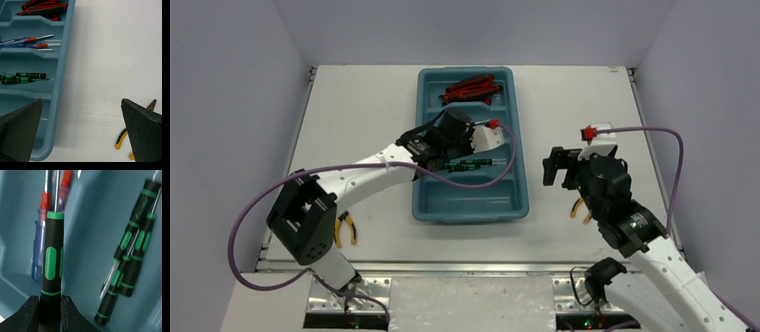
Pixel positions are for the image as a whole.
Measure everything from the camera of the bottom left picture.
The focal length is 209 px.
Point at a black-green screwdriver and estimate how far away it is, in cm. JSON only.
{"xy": [50, 281], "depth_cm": 13.2}
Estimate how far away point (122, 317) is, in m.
0.269
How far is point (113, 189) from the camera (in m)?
0.222
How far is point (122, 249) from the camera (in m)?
0.246
